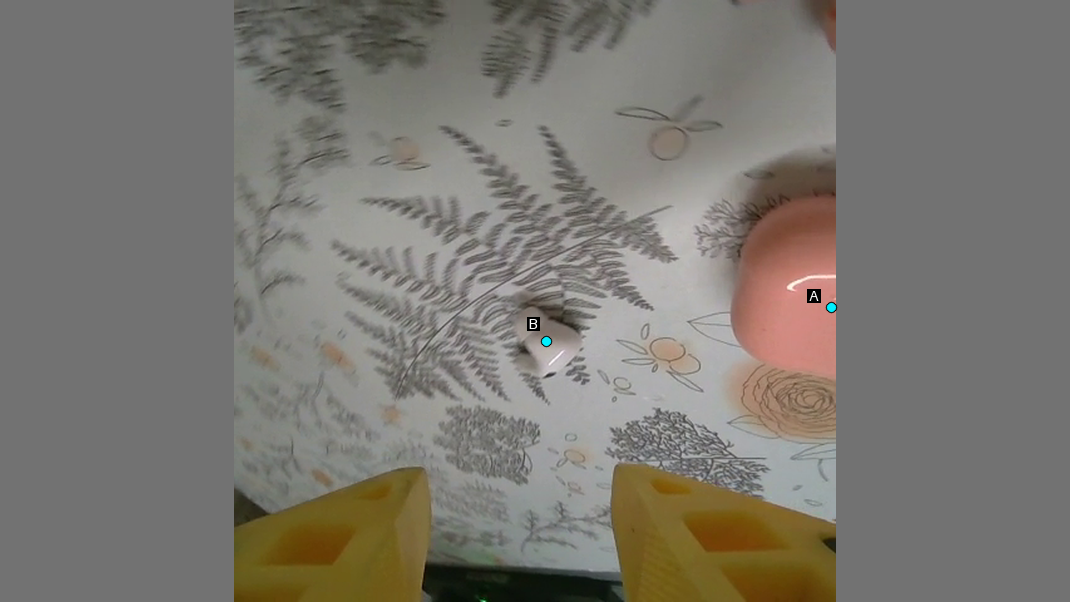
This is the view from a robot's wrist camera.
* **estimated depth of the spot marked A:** 0.101 meters
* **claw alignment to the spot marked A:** 0.065 meters right, then 0.027 meters up
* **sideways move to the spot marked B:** 0.009 meters right
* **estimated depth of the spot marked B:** 0.154 meters
